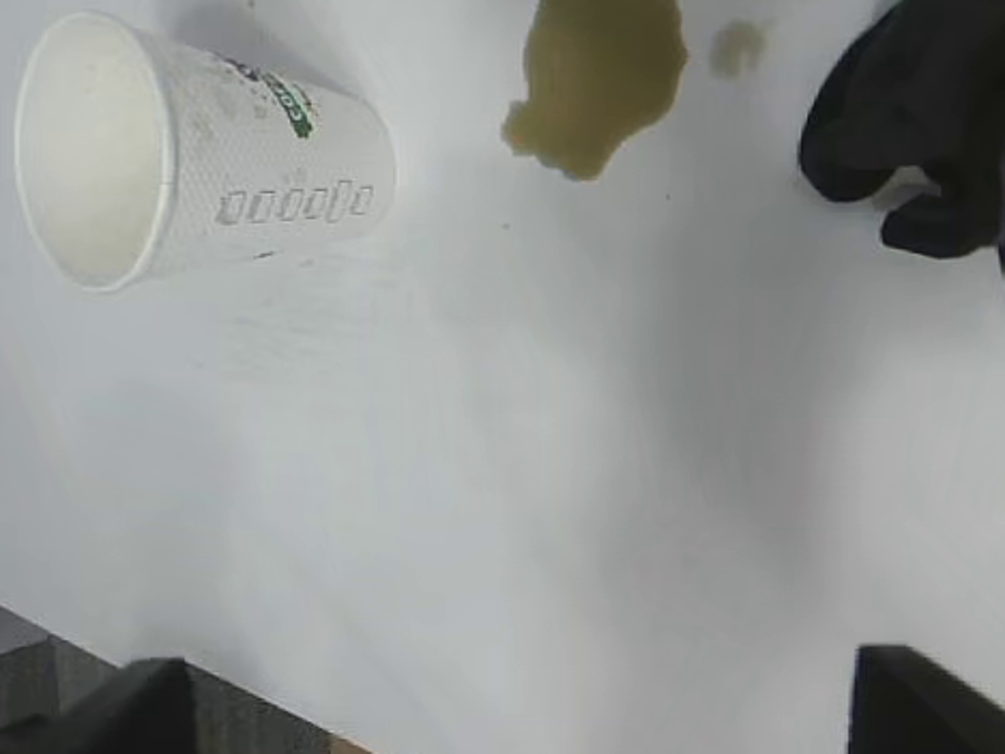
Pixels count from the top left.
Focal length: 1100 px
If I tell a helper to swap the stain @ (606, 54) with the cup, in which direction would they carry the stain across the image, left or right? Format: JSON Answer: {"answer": "left"}
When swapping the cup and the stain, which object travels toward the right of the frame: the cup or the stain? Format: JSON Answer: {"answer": "the cup"}
